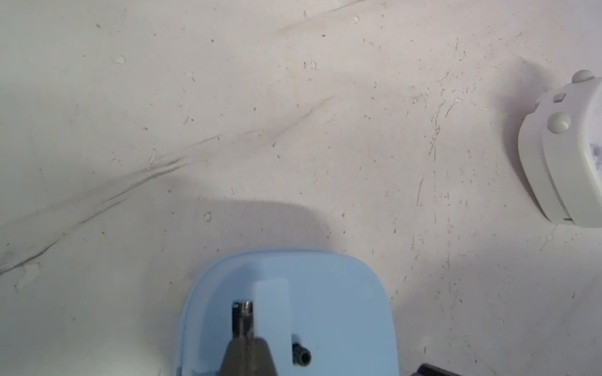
Hey, which is nearer the camera, the surface at (429, 374) or the surface at (160, 191)?
the surface at (160, 191)
Along the viewing direction, how far away is the surface at (595, 214)?
0.270 m
Compared with the surface at (223, 167), is the surface at (592, 321) farther from the camera? Answer yes or no.
yes
Is the surface at (327, 139) at less than 0.1 m from the camera? Answer yes or no.
no
What distance is the surface at (7, 98) from the camera at?
0.125 m
